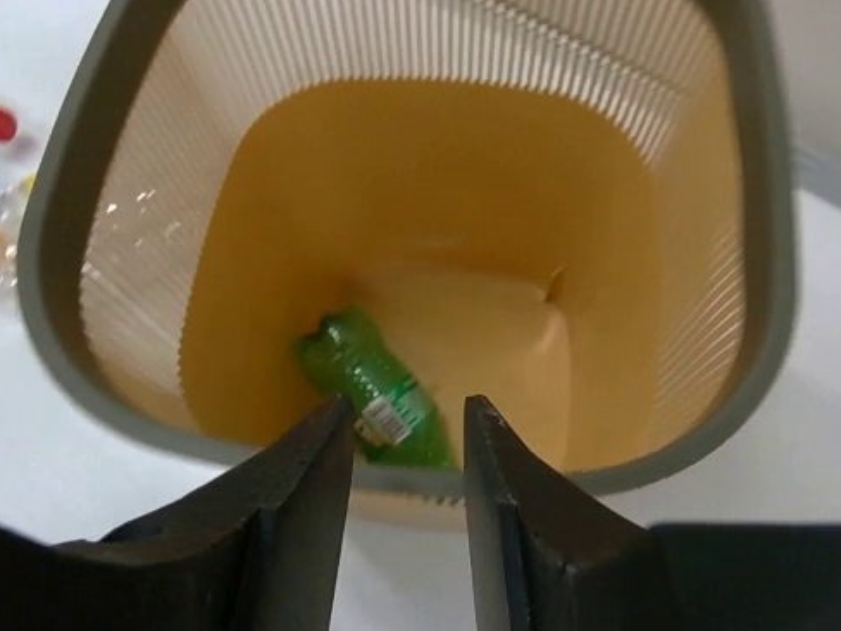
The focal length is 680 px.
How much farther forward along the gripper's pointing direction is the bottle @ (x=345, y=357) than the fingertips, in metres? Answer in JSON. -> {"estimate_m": 0.196}
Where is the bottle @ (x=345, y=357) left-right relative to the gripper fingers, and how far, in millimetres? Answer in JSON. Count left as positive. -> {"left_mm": 54}
